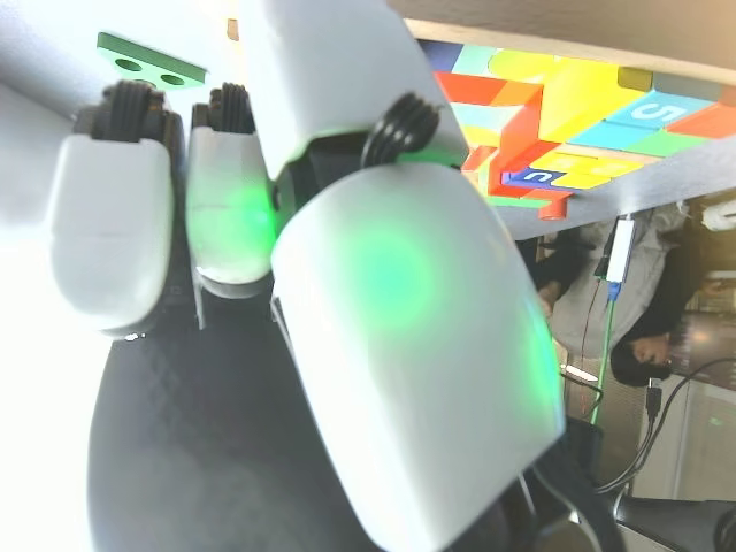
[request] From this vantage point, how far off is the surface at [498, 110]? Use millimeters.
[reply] 227
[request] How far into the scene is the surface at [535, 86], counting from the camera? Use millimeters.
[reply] 198
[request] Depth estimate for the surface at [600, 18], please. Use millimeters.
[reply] 123
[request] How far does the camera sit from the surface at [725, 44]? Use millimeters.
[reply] 124
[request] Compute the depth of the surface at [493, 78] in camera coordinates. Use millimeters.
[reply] 195
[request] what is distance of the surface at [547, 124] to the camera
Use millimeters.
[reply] 187
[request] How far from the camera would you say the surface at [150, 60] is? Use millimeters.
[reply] 200
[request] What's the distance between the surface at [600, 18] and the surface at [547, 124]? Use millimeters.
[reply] 66
